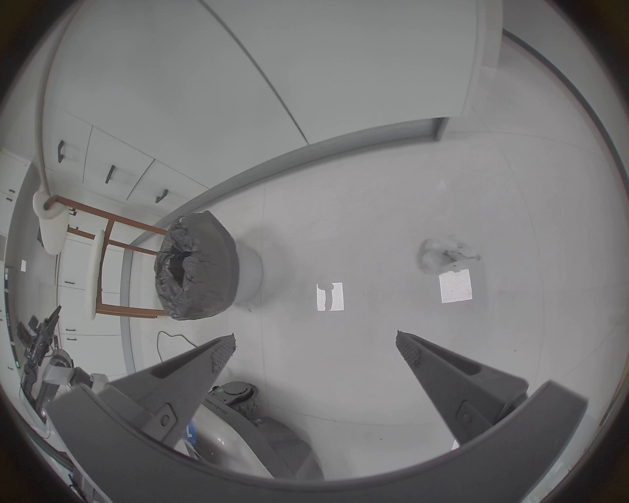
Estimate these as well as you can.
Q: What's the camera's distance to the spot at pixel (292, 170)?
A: About 548 mm.
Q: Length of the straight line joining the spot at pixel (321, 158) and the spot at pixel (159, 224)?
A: About 1041 mm.
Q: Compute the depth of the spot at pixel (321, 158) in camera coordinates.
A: About 513 mm.
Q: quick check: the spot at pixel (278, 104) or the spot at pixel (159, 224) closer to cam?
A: The spot at pixel (278, 104).
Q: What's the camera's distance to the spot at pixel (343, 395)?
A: About 345 mm.
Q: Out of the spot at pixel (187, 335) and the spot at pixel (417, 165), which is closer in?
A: The spot at pixel (417, 165).
